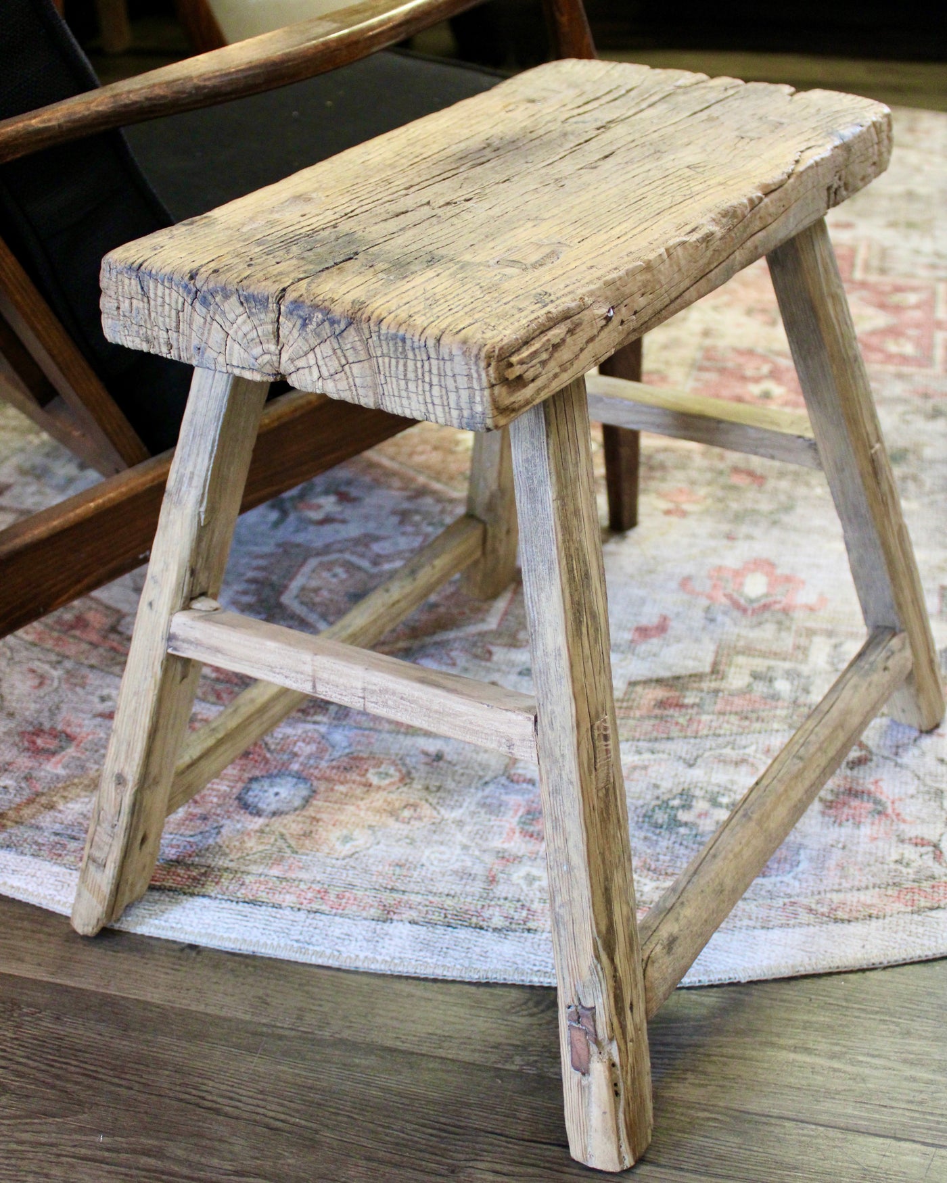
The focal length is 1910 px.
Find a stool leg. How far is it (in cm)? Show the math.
Location: (582, 787)
Edge pixels: (552, 397), (611, 1165)
Size in the image = sqrt((611 - 552)^2 + (1165 - 397)^2) = 770 px
Physical size: about 40.6 cm
Depth = focal length * physical size / size in the image = 1910 * 40.6 / 770 = 100.7 cm
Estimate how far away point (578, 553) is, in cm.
98.8
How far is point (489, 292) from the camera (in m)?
0.934
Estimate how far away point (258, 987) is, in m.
1.167
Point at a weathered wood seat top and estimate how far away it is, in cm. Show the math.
Location: (498, 239)
Edge pixels: (113, 340), (889, 132)
Size in the image = sqrt((889 - 113)^2 + (340 - 132)^2) = 803 px
Physical size: about 42.4 cm
Depth = focal length * physical size / size in the image = 1910 * 42.4 / 803 = 100.9 cm
